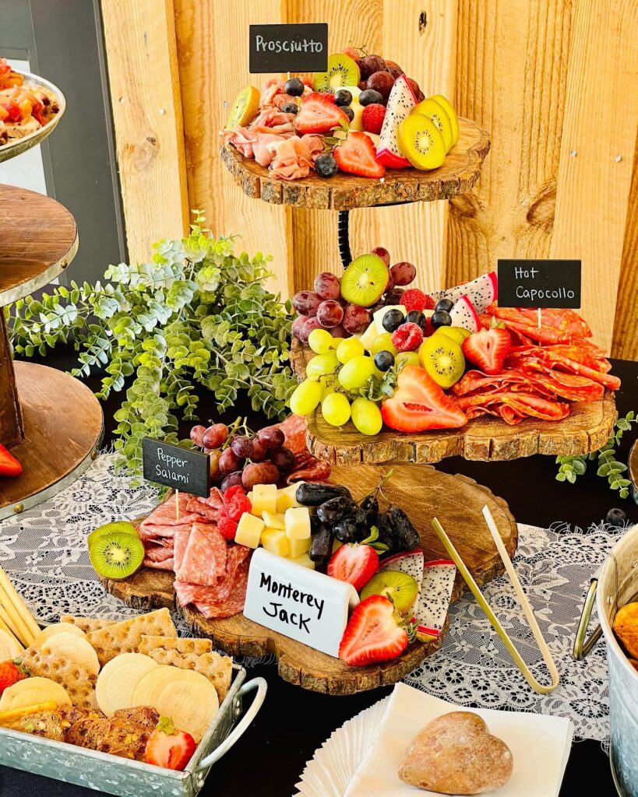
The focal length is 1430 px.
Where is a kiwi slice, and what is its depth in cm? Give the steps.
Position in the image: (393, 588)
Edge pixels: (367, 584), (415, 593)
Apparent size = sqrt((415 - 367)**2 + (593 - 584)**2) = 49 px
True size ~ 4.1 cm
Distance from the camera = focal length * true size / apparent size = 1430 * 4.1 / 49 = 119.7 cm
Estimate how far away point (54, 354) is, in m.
1.664
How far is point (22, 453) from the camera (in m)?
1.381
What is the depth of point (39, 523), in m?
1.368
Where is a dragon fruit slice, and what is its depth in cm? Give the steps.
Position in the image: (393, 124)
Edge pixels: (388, 166), (403, 75)
Apparent size = sqrt((403 - 388)**2 + (166 - 75)**2) = 92 px
True size ~ 7.8 cm
Distance from the camera = focal length * true size / apparent size = 1430 * 7.8 / 92 = 121.2 cm
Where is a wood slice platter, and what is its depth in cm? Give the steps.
Position in the image: (423, 509)
Edge pixels: (196, 633), (509, 512)
Apparent size = sqrt((509 - 196)**2 + (633 - 512)**2) = 336 px
True size ~ 29.4 cm
Distance from the camera = focal length * true size / apparent size = 1430 * 29.4 / 336 = 125.1 cm
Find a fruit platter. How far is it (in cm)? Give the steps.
Position in the image: (442, 371)
Edge pixels: (294, 347), (612, 398)
Apparent size = sqrt((612 - 294)**2 + (398 - 347)**2) = 322 px
True size ~ 26.4 cm
Distance from the camera = focal length * true size / apparent size = 1430 * 26.4 / 322 = 117.2 cm
